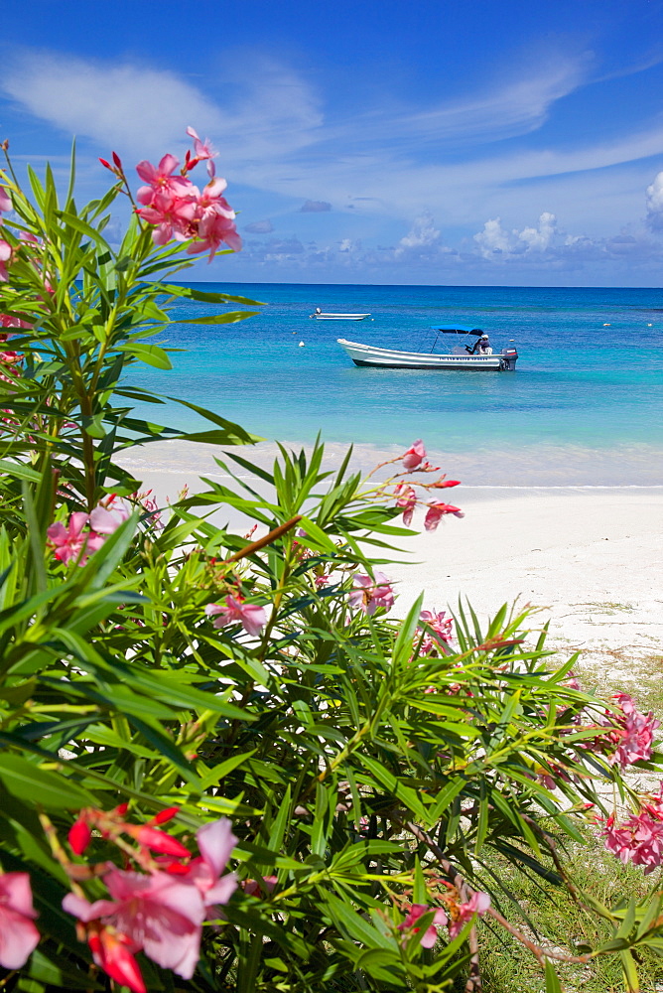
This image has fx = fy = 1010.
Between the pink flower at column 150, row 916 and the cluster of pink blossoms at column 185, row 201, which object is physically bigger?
the cluster of pink blossoms

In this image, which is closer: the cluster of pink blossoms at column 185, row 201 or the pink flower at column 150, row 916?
the pink flower

